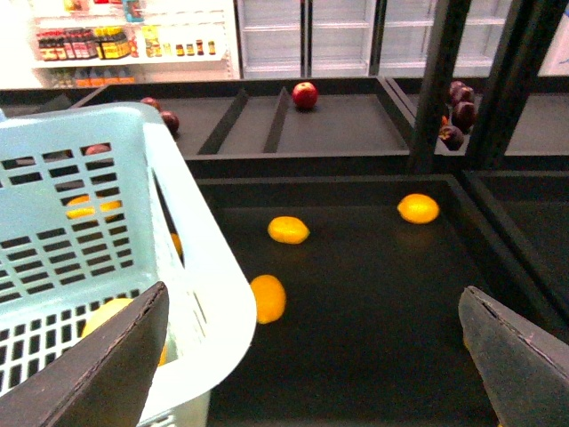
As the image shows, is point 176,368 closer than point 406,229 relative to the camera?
Yes

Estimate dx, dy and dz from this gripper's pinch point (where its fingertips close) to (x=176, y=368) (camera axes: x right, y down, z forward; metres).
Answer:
(-0.050, 0.036, 0.036)

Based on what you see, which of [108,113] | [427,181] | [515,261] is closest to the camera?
[108,113]

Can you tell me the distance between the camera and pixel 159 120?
0.301 meters

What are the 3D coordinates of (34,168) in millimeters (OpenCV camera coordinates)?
(-208, -41, 291)

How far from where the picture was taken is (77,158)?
0.297 meters

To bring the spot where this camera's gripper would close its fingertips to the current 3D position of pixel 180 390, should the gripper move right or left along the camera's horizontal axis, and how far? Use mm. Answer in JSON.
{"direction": "left", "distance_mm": 46}

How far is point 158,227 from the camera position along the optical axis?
0.322 m

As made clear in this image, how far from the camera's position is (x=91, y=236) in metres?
0.365

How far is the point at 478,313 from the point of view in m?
0.091

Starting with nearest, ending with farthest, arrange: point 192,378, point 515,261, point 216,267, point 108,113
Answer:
1. point 192,378
2. point 216,267
3. point 108,113
4. point 515,261

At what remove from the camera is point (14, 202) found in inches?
11.81

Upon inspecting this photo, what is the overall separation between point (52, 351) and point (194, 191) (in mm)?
239

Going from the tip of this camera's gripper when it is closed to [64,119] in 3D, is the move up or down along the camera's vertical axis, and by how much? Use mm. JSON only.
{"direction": "up", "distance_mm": 102}

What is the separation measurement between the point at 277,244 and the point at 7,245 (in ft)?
1.466

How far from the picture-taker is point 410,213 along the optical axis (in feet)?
2.558

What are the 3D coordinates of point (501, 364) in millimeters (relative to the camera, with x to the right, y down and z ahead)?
(51, 35, 83)

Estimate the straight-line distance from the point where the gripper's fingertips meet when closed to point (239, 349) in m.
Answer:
0.056

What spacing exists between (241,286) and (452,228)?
0.708 m

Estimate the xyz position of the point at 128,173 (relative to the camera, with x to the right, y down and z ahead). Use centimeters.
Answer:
(-14.2, -4.1, 32.0)

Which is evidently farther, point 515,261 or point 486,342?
point 515,261

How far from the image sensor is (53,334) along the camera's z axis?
13.54 inches

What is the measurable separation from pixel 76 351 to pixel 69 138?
0.276 m

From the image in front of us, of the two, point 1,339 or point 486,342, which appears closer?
point 486,342

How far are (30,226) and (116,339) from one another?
12.22 inches

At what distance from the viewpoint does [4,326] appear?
348 millimetres
